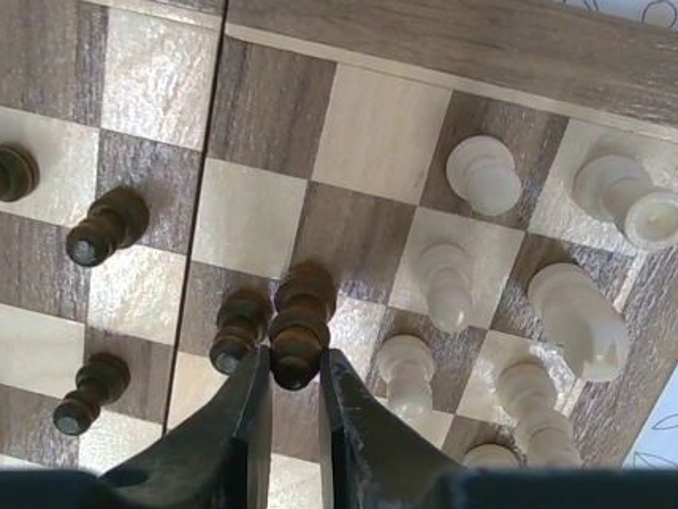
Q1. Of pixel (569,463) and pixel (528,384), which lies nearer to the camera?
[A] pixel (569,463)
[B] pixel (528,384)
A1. [A] pixel (569,463)

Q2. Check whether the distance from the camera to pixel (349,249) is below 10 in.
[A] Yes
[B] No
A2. [A] Yes

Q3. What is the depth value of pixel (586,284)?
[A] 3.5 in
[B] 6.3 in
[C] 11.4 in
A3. [B] 6.3 in

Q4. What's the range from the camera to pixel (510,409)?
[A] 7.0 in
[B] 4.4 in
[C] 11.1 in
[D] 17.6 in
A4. [A] 7.0 in

